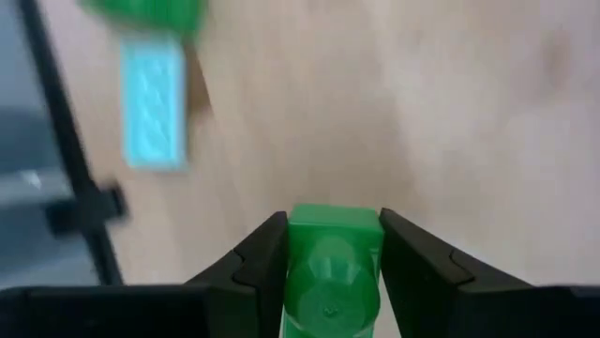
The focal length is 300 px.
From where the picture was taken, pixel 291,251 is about 91 millimeters away.
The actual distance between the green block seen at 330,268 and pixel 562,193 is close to 129 millimeters.
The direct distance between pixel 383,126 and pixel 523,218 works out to 78 millimeters.
